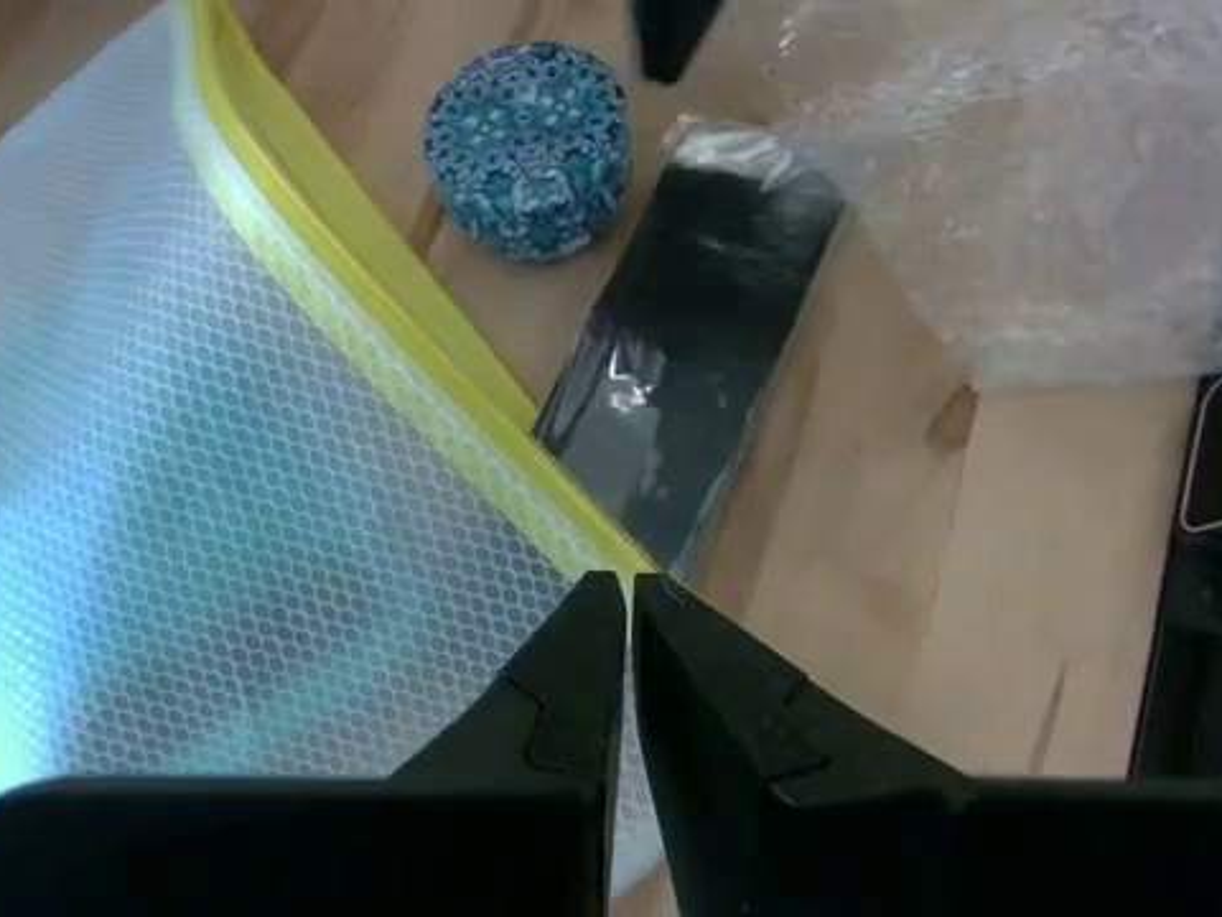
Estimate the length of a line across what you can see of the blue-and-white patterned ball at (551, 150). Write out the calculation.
Actual size ≈ 6.2 cm
Edges: (427, 162), (627, 144)
Size in pixels = √((627 − 427)² + (162 − 144)²) = 201 px
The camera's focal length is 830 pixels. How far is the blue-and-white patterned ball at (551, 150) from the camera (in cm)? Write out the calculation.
Depth = focal length × actual size ÷ size in pixels = 830 × 6.2 ÷ 201 = 25.6 cm
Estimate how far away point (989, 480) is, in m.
0.235
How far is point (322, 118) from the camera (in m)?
0.312
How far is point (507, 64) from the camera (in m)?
0.256
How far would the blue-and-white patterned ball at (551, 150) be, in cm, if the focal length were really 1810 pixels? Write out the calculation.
Depth = focal length × actual size ÷ size in pixels = 1810 × 6.2 ÷ 201 = 55.8 cm
